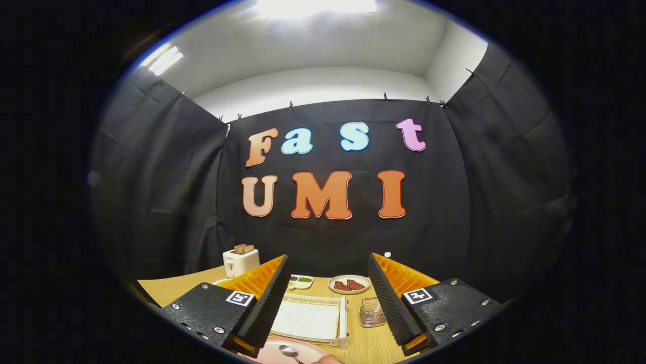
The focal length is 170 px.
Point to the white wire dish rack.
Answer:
(310, 319)

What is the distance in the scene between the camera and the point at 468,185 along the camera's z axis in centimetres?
74.6

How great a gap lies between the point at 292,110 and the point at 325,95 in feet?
1.622

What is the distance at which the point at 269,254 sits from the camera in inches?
33.79

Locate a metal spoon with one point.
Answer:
[289,351]

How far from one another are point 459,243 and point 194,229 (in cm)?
165.2

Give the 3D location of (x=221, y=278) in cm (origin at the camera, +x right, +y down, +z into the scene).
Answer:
(-49.7, 48.3, 53.8)

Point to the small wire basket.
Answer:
(372, 312)

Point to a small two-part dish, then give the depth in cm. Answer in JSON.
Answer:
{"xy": [301, 281], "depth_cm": 63.6}

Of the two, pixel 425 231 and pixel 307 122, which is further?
pixel 307 122

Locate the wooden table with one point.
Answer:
(363, 344)

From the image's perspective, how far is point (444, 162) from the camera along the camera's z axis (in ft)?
2.677

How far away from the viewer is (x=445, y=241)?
2.307 ft

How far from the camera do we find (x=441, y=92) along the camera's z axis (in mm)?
1247

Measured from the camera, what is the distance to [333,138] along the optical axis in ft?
3.243

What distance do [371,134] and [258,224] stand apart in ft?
3.087

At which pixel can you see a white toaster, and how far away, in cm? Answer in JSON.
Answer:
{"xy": [240, 261], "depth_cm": 56.4}

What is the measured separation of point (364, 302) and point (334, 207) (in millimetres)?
554

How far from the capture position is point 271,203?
93.8 cm

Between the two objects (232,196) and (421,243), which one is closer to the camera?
(421,243)

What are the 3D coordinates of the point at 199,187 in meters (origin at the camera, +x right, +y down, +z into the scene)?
(-0.894, -0.008, 0.903)

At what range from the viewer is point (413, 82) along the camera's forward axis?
139.8 cm

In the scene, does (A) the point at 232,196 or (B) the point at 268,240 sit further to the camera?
(A) the point at 232,196
